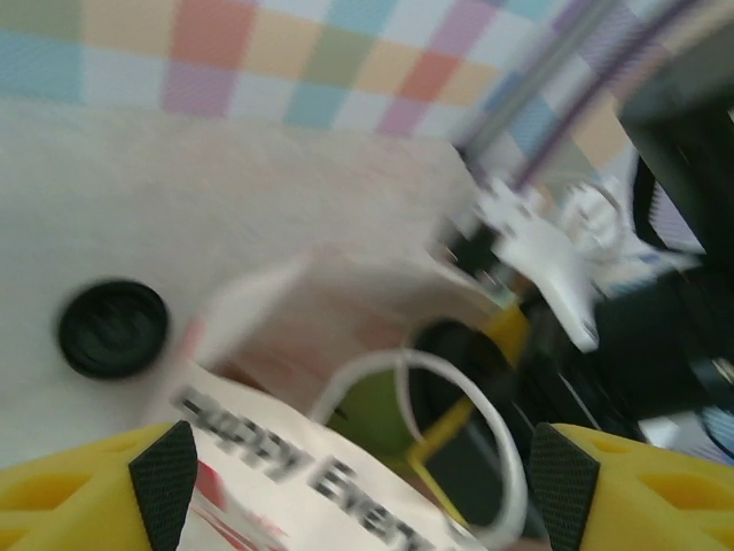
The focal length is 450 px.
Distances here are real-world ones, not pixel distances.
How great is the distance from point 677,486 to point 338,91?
686 millimetres

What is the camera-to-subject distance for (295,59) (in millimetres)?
599

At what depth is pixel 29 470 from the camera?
0.071 meters

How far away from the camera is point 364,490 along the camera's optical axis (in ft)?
0.693

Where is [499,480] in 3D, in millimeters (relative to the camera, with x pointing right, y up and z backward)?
(54, -79, -173)

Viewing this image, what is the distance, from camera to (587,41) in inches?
29.15

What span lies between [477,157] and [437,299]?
2.347 feet

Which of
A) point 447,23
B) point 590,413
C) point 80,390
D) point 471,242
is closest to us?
point 590,413

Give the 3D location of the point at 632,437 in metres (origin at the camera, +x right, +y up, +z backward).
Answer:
(0.108, -0.064, -0.177)

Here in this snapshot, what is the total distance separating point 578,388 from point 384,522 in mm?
111

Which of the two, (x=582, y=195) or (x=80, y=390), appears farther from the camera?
(x=582, y=195)

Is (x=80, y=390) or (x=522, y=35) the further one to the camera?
(x=522, y=35)

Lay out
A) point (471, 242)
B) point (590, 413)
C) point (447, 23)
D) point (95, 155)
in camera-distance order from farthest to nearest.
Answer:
1. point (447, 23)
2. point (95, 155)
3. point (471, 242)
4. point (590, 413)

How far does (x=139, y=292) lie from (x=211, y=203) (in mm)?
173

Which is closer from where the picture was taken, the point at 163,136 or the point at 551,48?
the point at 163,136

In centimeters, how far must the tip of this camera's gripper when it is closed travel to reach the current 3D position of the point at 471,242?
11.6

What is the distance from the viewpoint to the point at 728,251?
0.466ft

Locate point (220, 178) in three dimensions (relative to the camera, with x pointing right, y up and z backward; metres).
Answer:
(-0.179, 0.126, -0.576)

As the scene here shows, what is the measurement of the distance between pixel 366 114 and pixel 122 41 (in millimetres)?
372

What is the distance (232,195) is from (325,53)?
23.5cm

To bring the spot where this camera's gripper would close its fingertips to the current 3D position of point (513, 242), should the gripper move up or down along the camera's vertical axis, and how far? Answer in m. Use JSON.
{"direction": "up", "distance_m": 0.049}

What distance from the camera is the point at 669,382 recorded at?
0.547ft

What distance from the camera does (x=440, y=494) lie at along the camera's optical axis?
19.5cm

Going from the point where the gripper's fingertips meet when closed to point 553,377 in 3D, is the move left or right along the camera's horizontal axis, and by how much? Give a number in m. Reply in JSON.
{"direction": "right", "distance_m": 0.071}

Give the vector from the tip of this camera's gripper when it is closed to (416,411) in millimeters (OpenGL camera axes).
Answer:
(26, -29, -123)

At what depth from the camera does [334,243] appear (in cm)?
61.0

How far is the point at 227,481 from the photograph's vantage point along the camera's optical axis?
21.5 centimetres
